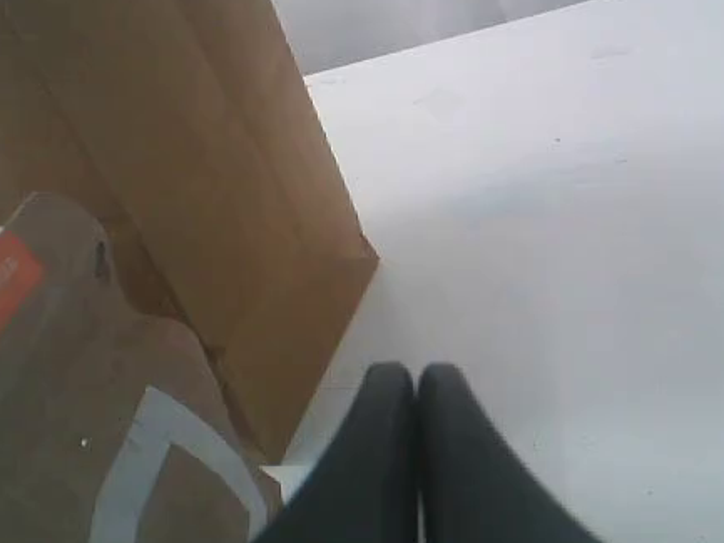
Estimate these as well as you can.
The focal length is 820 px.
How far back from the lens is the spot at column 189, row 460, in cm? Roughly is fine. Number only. 26
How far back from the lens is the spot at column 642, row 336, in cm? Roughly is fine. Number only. 37
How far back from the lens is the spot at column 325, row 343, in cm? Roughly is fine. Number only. 42
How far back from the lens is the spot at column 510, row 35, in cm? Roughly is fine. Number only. 67
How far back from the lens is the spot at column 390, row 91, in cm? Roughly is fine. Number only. 66
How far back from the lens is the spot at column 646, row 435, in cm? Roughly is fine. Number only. 33
